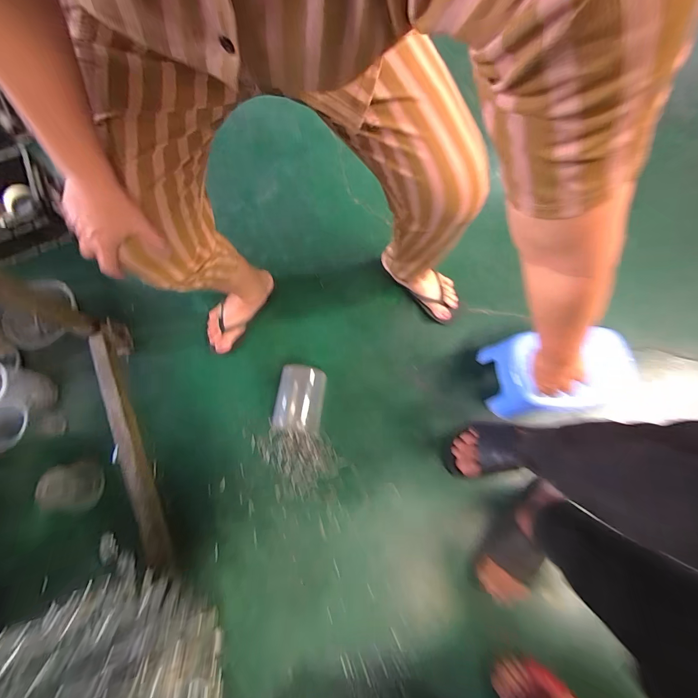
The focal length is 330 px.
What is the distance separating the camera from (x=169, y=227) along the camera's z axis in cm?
44.5

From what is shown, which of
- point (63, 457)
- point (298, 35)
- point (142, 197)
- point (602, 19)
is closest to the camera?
point (602, 19)

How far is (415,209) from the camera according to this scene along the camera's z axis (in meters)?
0.484

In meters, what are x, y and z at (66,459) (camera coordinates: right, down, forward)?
(-0.666, 0.258, 0.795)

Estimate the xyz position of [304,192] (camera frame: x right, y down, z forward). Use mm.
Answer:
(-130, -460, 956)

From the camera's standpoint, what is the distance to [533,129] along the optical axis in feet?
0.604

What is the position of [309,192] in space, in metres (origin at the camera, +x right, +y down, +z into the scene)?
(-0.114, -0.460, 0.955)

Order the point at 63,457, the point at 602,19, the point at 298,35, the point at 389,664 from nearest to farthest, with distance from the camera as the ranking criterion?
1. the point at 602,19
2. the point at 298,35
3. the point at 389,664
4. the point at 63,457

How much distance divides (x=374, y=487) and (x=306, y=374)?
29.1 centimetres

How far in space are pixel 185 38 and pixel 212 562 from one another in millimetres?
827

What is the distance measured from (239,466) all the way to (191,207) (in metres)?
0.542

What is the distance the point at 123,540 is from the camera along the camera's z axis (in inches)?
28.68

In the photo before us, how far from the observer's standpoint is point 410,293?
0.821 m

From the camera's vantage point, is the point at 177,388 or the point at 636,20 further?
the point at 177,388

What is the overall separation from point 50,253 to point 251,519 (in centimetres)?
88.6

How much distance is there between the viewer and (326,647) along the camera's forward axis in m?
0.668

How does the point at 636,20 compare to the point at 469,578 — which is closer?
the point at 636,20

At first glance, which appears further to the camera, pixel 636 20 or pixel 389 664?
pixel 389 664

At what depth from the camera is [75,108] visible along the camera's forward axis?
0.318 metres

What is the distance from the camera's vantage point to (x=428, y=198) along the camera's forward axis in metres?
0.447

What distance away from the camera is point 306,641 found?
2.210 ft

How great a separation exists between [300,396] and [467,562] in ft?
1.590

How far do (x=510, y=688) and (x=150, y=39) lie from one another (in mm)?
1019
